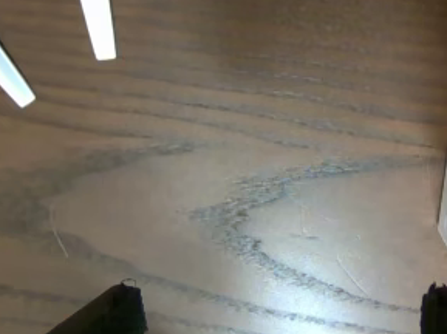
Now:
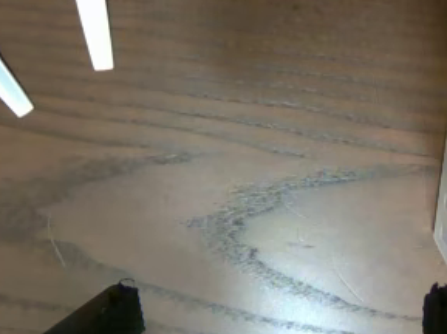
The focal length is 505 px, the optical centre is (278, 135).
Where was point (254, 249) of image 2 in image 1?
[257, 240]
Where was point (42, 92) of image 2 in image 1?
[44, 81]
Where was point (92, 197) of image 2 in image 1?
[94, 187]
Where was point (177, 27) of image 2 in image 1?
[179, 16]
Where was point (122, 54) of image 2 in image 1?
[125, 44]
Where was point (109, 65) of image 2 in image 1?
[111, 55]
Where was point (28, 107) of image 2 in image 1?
[30, 97]
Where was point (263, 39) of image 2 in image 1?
[267, 28]
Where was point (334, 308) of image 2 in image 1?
[338, 300]
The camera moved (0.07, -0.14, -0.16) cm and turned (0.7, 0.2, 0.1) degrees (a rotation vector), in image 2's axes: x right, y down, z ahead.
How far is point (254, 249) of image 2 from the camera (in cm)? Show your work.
In image 1: (257, 240)
Lens distortion: small
With the camera's turn undone = (257, 240) rotated by (-0.7, -0.2, -0.1) degrees = (255, 247)
Disparity in y = 247 - 249 = -2 px, too small to triangulate
Depth ~ 22.1 cm
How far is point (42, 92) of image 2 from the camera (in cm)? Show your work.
In image 1: (44, 81)
Lens distortion: small
With the camera's turn undone = (44, 81) rotated by (-0.7, -0.2, -0.1) degrees = (42, 88)
Disparity in y = 88 - 92 = -4 px, too small to triangulate
Depth ~ 20.3 cm
